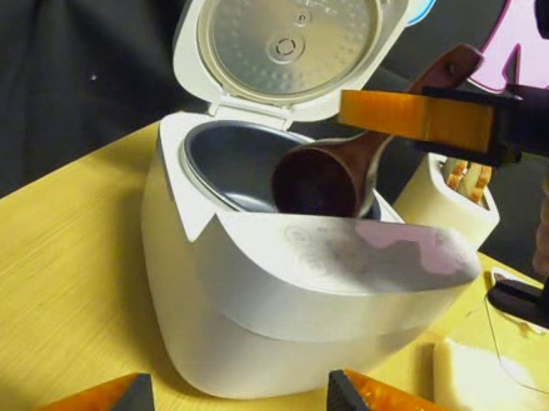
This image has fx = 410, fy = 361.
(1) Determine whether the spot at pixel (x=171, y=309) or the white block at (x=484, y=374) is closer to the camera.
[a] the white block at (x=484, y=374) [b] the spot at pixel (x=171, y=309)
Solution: [b]
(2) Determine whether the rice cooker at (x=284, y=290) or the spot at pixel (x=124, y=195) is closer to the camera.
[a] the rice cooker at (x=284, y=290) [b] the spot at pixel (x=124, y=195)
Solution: [a]
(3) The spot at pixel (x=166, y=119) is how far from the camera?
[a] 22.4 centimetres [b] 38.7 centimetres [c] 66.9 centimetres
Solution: [b]
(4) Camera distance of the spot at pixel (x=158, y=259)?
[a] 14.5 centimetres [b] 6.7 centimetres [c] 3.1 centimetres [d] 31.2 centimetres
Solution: [d]
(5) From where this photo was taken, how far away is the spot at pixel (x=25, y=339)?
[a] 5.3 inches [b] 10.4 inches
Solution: [b]
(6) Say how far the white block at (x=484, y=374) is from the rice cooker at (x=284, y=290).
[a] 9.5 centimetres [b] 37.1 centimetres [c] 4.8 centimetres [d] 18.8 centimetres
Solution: [b]
